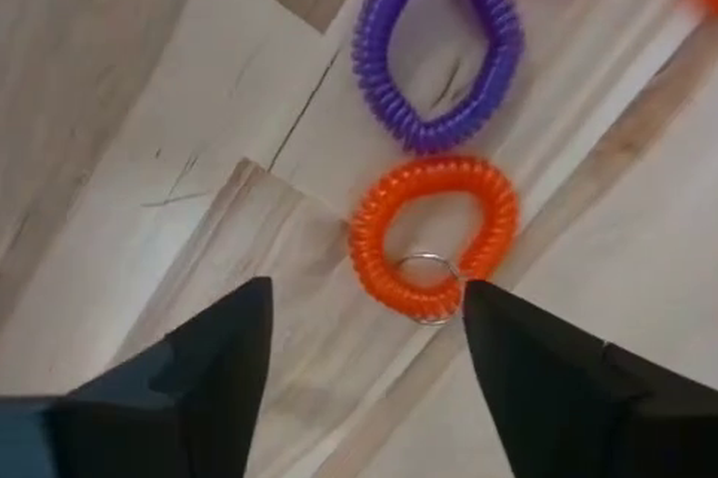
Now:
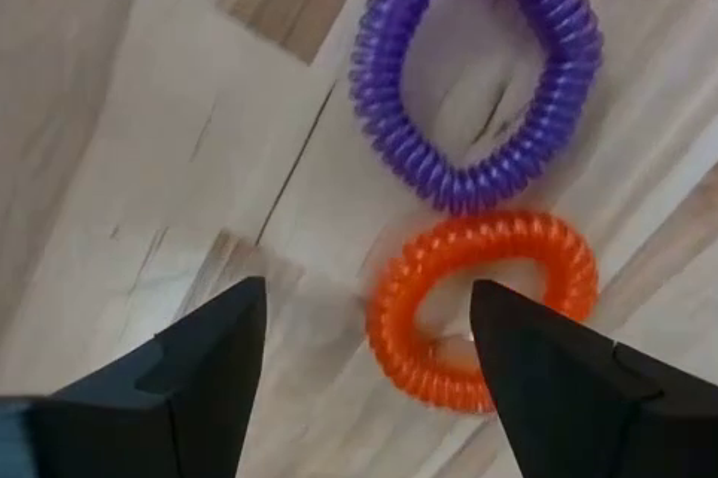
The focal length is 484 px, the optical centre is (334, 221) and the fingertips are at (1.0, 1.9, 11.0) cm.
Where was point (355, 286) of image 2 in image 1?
[341, 209]
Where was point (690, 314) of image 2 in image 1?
[583, 257]
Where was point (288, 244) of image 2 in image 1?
[293, 172]
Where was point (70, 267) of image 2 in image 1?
[117, 181]
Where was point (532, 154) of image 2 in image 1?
[477, 112]
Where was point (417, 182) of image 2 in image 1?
[393, 126]
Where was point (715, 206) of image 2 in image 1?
[602, 169]
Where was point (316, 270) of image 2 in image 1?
[312, 194]
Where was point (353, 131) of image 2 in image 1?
[351, 85]
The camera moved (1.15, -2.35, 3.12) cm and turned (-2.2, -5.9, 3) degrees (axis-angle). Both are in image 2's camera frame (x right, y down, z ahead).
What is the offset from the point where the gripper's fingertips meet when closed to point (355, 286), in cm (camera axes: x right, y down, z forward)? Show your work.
In image 1: (341, 209)
Lens distortion: small
Without the rotation = (341, 209) rotated by (2.2, 5.9, -3) degrees = (390, 189)
Shift in y = 189 − 286 = -97 px
Pixels from centre = 189 − 221 = -32 px
Depth = (focal length × move down − pixels from centre × move ahead) ÷ shift = (484 × (-2.35) − (-32) × 3.12) ÷ (-97) = (-1137.4 − (-99.84)) ÷ (-97) = -1037.56 ÷ (-97) = 10.7 cm
Right of the camera = (x − centre x) × depth ÷ focal length = (355 − 334) × 10.7 ÷ 484 = 0.5 cm
Down from the camera = (y − centre y) × depth ÷ focal length = (286 − 221) × 10.7 ÷ 484 = 1.4 cm
From the fingertips = (right, down, depth) − fingertips = (0.5, 1.4, 10.7) − (1.0, 1.9, 11.0) = (-0.5, -0.5, -0.3) cm
Is that point where the fingertips would close? yes
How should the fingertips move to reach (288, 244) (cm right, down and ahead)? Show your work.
In image 1: (293, 172)
Lens distortion: small
Without the rotation = (293, 172) rotated by (2.2, 5.9, -3) degrees = (340, 154)
Shift in y = 154 − 244 = -90 px
Pixels from centre = 154 − 221 = -67 px
Depth = (focal length × move down − pixels from centre × move ahead) ÷ shift = (484 × (-2.35) − (-67) × 3.12) ÷ (-90) = (-1137.4 − (-209.04)) ÷ (-90) = -928.36 ÷ (-90) = 10.3 cm
Right of the camera = (x − centre x) × depth ÷ focal length = (288 − 334) × 10.3 ÷ 484 = -1.0 cm
Down from the camera = (y − centre y) × depth ÷ focal length = (244 − 221) × 10.3 ÷ 484 = 0.5 cm
From the fingertips = (right, down, depth) − fingertips = (-1.0, 0.5, 10.3) − (1.0, 1.9, 11.0) = (-2.0, -1.4, -0.7) cm
Is that point where the fingertips would close? maybe
